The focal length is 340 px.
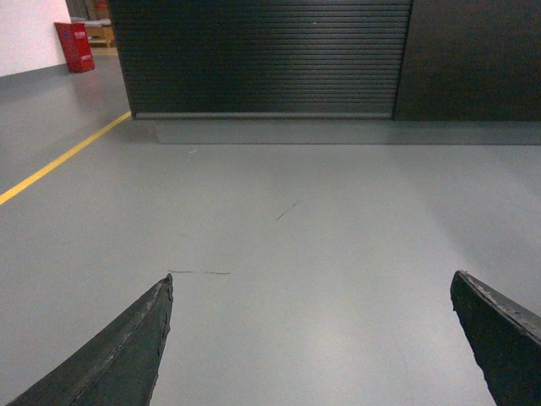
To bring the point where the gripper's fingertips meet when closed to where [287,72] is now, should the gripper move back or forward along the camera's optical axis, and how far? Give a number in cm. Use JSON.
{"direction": "forward", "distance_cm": 151.0}

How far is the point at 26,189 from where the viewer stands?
1444 mm

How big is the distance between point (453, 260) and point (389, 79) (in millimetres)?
975

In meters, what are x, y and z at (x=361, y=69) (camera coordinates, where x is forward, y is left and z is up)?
(1.598, -0.402, 0.665)

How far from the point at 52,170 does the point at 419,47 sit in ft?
5.91

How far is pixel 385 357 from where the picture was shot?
751 millimetres

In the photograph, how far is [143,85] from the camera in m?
1.67

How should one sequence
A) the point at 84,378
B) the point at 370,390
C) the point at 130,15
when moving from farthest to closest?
1. the point at 130,15
2. the point at 370,390
3. the point at 84,378

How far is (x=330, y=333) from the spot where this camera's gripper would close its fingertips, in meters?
0.76

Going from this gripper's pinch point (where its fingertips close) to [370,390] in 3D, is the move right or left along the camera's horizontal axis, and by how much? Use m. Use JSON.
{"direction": "right", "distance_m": 0.183}

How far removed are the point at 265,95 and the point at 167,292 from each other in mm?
1678

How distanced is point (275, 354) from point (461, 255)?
67.9cm

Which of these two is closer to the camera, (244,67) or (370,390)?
(370,390)

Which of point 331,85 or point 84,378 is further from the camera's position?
point 331,85

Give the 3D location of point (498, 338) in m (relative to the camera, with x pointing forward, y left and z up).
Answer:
(0.078, -0.052, -0.030)

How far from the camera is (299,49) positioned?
1.56 meters

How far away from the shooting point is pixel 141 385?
0.08m

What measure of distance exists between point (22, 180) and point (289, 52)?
52.92 inches

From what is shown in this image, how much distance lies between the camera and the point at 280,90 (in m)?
1.66

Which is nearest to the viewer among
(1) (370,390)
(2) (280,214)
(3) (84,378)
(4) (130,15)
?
(3) (84,378)

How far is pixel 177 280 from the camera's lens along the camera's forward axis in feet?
3.15

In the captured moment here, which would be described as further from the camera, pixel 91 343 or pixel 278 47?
pixel 278 47

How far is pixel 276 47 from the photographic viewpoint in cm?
155.9

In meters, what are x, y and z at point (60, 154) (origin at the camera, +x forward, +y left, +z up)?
(1.777, 1.143, 0.293)

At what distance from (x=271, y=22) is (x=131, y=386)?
1678mm

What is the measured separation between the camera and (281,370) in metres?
0.72

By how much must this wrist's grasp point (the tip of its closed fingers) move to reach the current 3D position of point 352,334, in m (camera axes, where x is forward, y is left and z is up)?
(0.700, -0.170, -0.274)
